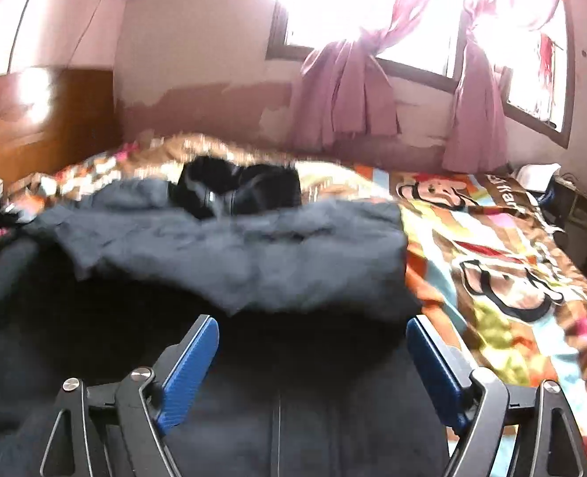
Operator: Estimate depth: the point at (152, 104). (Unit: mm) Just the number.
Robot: 1266
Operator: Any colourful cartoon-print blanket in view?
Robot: Yep.
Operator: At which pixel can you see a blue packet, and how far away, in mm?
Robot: Blue packet not found.
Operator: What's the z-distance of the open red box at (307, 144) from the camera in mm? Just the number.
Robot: No open red box visible.
